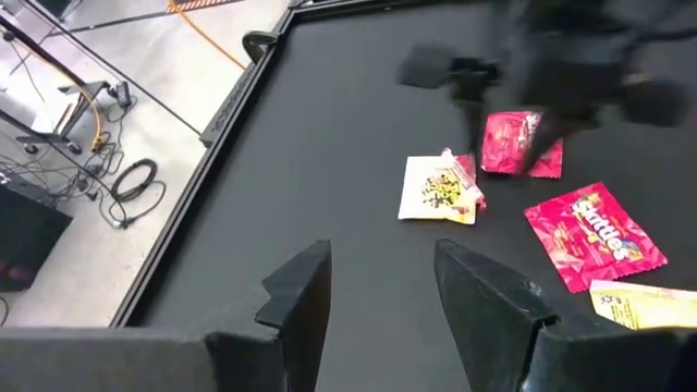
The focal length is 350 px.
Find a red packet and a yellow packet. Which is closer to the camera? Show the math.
Red packet: at (599, 246), depth ≈ 29.2 cm
Yellow packet: at (643, 306), depth ≈ 25.7 cm
Comparison: 25.7 < 29.2
Closer: yellow packet
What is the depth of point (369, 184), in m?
0.410
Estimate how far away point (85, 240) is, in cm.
193.3
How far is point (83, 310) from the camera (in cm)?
166.2
